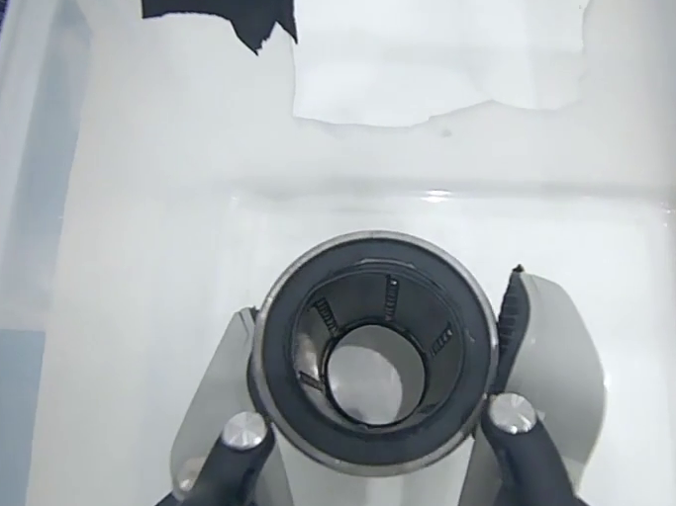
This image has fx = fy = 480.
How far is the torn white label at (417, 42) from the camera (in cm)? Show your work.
True size ≈ 7.0 cm
Edge pixels: (299, 35), (582, 52)
Size in pixels = √((582 − 299)² + (52 − 35)²) = 284 px
Depth = focal length × true size ÷ size in pixels = 480 × 7.0 ÷ 284 = 11.8 cm
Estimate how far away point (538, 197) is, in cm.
18.0
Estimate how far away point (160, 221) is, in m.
0.17
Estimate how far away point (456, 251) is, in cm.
17.6
